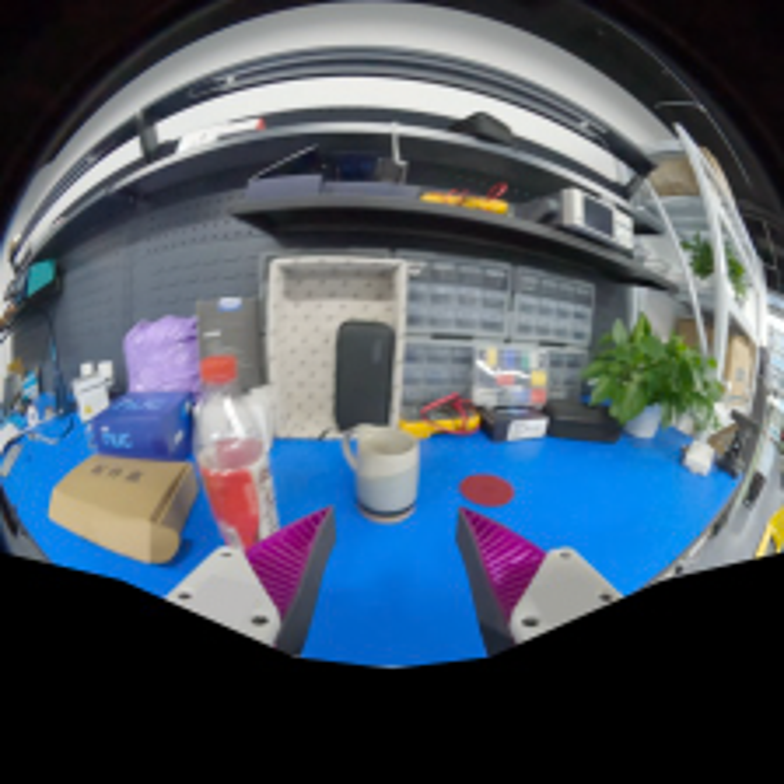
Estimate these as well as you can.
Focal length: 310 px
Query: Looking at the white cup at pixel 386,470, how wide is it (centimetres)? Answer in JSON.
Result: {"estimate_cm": 7.8}
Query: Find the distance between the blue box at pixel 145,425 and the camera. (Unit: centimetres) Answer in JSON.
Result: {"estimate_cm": 37.7}
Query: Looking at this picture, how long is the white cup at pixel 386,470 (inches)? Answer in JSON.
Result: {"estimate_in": 4.7}
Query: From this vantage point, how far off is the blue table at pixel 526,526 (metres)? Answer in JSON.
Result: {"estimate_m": 0.363}
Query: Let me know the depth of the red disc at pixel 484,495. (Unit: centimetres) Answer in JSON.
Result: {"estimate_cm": 43.8}
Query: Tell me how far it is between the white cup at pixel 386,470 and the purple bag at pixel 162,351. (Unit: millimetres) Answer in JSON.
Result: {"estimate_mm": 539}
